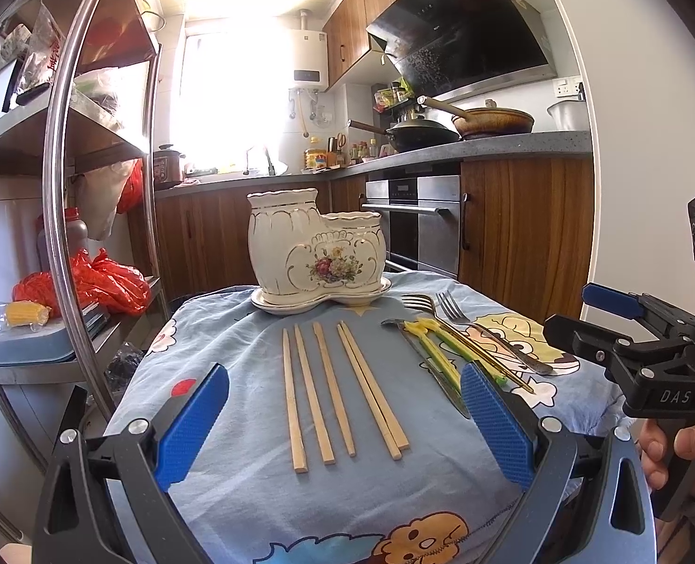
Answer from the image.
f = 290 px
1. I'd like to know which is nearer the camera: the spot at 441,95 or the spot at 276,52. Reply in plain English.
Going with the spot at 441,95.
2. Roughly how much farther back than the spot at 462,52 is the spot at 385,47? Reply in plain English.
By about 0.32 m.
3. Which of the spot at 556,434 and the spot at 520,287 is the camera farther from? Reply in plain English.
The spot at 520,287 is more distant.
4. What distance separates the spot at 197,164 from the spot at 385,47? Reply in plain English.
1.55 m or so.
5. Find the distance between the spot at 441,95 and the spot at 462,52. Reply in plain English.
It's about 0.35 m.
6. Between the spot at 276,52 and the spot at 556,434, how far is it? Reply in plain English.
2.56 m
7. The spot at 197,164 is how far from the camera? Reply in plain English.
Roughly 1.84 m.
